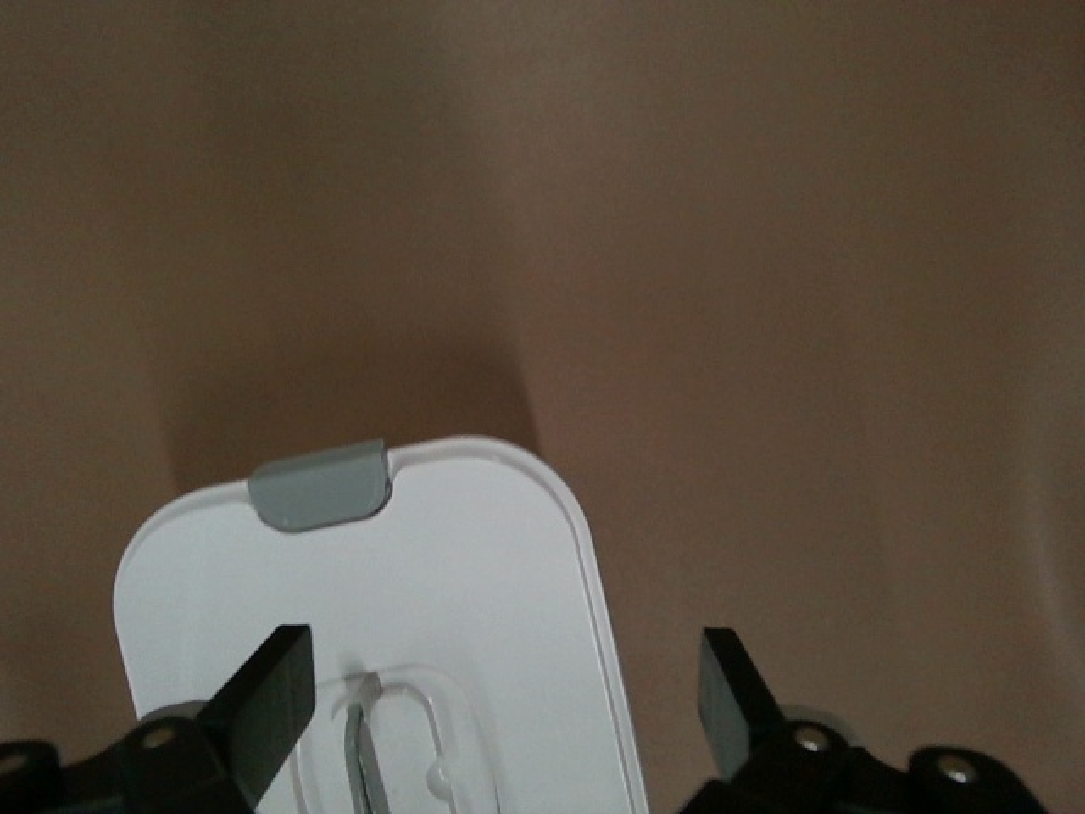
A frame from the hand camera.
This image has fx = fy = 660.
Input: Is a gripper opening of 0.015 m wide enough to fit around the grey clip at [321, 485]? (yes/no)
Output: no
Input: If the grey clip at [321, 485] marks the destination, how far should the lid at [456, 545] travel left/right, up/down and forward/back as the camera sees it? In m, please. Use signs: + is left and down and forward.
Output: 0.061, -0.029, -0.007
